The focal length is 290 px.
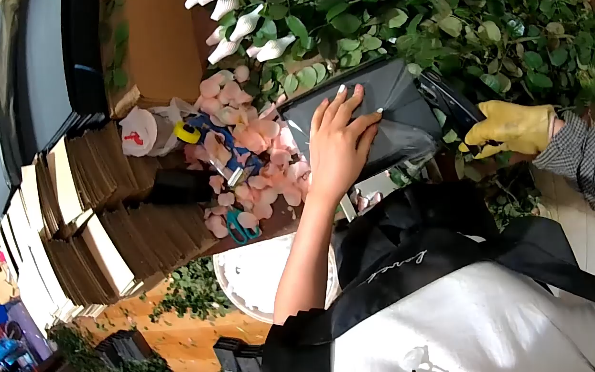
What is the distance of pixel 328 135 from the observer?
0.411 metres

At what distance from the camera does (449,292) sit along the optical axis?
0.669 feet

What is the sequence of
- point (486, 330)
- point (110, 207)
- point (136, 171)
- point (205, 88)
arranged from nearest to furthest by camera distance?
point (486, 330) → point (110, 207) → point (136, 171) → point (205, 88)

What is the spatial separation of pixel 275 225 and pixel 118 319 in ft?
7.555

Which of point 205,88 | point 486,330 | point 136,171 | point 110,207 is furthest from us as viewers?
point 205,88

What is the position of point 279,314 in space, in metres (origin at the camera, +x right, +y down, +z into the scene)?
(-0.032, 0.199, 0.429)

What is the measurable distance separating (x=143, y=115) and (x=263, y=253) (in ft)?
2.741

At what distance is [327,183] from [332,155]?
1.58 inches

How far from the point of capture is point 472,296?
188 millimetres

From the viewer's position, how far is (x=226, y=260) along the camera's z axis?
4.227 ft

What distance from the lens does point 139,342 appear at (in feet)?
6.160

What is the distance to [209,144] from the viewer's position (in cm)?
63.0

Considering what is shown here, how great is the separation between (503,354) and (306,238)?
0.309 m

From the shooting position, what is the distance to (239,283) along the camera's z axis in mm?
1261

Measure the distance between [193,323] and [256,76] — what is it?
1.895m

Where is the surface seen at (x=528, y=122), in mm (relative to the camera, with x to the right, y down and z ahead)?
(271, -79, 263)

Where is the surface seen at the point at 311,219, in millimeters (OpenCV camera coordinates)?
(19, 47, 419)

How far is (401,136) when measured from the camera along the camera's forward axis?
0.421 metres

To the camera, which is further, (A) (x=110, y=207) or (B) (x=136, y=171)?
(B) (x=136, y=171)

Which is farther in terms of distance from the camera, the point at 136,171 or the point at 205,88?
the point at 205,88

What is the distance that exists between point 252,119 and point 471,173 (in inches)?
18.34

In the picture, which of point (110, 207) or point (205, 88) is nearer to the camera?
point (110, 207)

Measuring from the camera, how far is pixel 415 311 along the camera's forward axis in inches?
8.32
